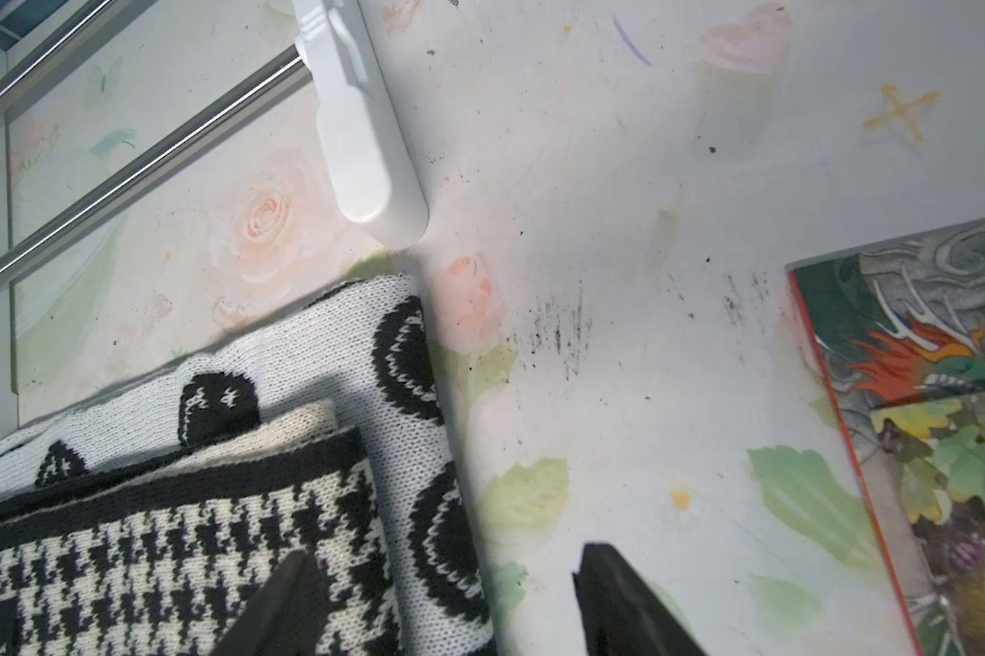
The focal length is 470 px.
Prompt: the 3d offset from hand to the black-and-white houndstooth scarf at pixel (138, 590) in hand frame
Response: 15.0 cm left, 14.1 cm down, 8.5 cm forward.

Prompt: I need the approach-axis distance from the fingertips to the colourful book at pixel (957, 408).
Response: 7.2 cm.

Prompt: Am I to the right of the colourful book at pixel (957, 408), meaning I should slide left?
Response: No.

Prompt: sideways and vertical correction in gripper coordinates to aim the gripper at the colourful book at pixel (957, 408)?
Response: 18.5 cm right, 2.1 cm down.

